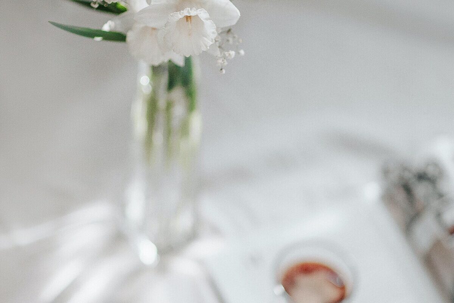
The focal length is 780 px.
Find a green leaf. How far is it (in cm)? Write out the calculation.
Location: (92, 32)
Opposite edges: (49, 22), (125, 39)
Span in pixels = sqrt((125 - 49)**2 + (39 - 22)**2) = 78 px
Physical span ~ 5.6 cm
Distance = focal length * physical span / span in pixels = 780 * 5.6 / 78 = 56.0 cm
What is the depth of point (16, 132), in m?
0.842
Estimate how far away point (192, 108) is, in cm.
65.2
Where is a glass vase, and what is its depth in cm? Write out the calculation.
Location: (165, 161)
Opposite edges: (154, 262), (170, 61)
Span in pixels = sqrt((170 - 154)**2 + (262 - 61)**2) = 202 px
Physical span ~ 17.9 cm
Distance = focal length * physical span / span in pixels = 780 * 17.9 / 202 = 69.1 cm
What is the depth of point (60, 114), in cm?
86.0
